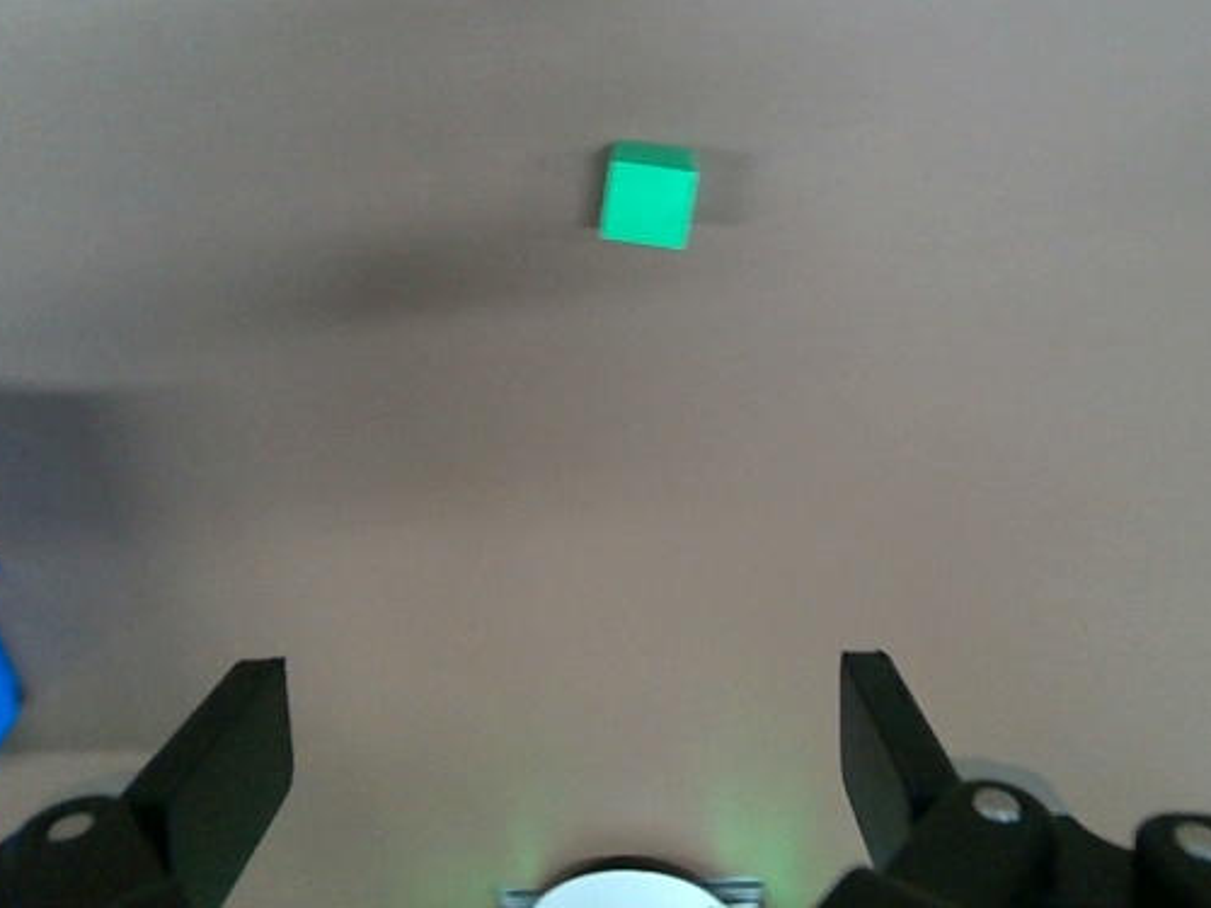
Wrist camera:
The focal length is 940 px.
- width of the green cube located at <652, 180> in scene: 37 millimetres.
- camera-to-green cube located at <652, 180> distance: 401 millimetres.
